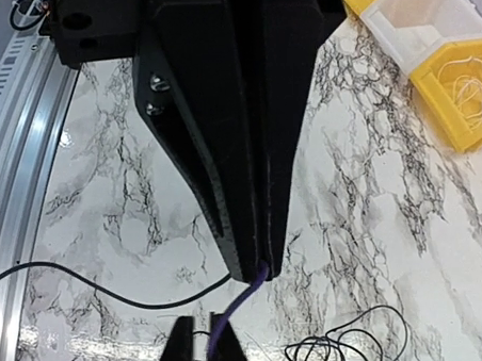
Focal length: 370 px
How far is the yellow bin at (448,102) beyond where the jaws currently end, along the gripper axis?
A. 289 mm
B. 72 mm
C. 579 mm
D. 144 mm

A

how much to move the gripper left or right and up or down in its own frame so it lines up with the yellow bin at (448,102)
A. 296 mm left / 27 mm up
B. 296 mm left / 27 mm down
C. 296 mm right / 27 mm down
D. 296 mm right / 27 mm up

C

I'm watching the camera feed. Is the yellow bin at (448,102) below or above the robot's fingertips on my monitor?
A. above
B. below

A

